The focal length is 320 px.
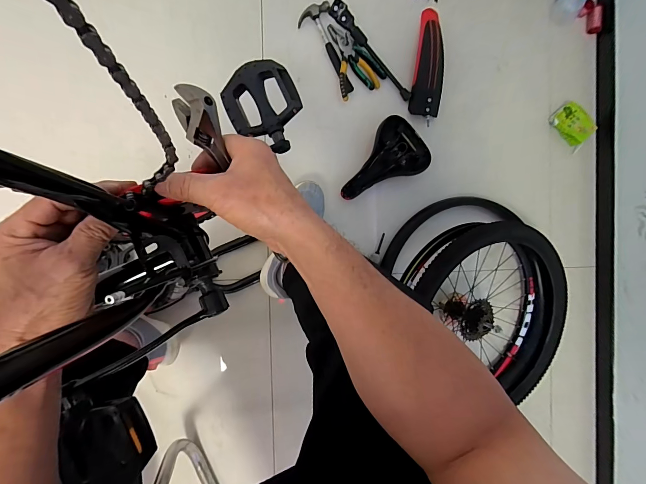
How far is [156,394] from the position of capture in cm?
81.6

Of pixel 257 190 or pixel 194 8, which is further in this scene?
pixel 194 8

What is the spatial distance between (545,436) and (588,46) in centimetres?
108.3

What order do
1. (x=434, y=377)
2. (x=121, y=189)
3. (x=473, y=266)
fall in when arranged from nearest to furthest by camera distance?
1. (x=434, y=377)
2. (x=121, y=189)
3. (x=473, y=266)

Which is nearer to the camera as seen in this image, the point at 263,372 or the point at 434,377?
the point at 434,377

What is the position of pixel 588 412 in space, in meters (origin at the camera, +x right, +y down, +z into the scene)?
(0.739, 0.476, 0.894)

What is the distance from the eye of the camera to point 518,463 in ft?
0.70

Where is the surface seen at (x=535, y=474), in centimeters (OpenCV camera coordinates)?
(13.7, 15.0, 20.6)

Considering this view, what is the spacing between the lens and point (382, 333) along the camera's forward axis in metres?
0.26

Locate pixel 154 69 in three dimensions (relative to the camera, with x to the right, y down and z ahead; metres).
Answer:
(-0.416, -0.425, 0.810)

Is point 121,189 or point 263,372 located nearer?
point 121,189

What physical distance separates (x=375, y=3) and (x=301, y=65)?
0.26m

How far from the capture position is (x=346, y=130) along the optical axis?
0.86 metres

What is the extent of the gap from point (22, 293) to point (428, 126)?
2.765 ft

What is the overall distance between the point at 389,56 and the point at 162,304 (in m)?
0.86

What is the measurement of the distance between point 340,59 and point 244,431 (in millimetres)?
986

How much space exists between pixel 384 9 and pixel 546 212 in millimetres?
709

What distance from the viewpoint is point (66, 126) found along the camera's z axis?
781 millimetres

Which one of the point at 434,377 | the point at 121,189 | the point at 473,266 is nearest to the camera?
the point at 434,377

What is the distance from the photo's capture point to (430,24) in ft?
2.69

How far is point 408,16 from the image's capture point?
33.44 inches

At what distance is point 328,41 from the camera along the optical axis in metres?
0.82

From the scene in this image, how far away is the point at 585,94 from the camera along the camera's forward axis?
88.4cm
